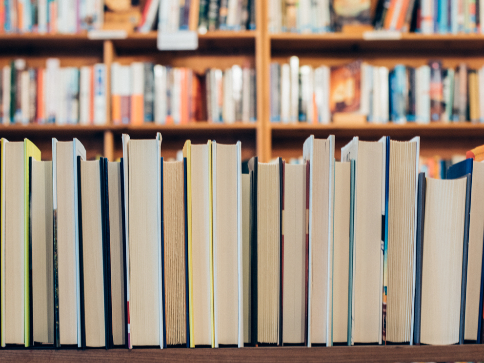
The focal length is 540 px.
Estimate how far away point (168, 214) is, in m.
0.617
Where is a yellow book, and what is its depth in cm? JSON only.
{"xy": [211, 236], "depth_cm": 61.7}
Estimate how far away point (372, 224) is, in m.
0.623
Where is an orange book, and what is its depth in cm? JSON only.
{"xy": [137, 93], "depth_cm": 173.9}
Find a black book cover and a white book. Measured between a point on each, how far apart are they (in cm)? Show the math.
Black book cover: pixel (81, 250), depth ~ 60.7 cm
White book: pixel (320, 237), depth ~ 61.7 cm
Offset across the image ~ 27.2 cm
Depth offset = 61.7 - 60.7 = 1.0 cm
Total distance = sqrt(offset across the image**2 + depth offset**2) = sqrt(27.2**2 + 1.0**2) = 27.2 cm
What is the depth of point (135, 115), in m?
1.731
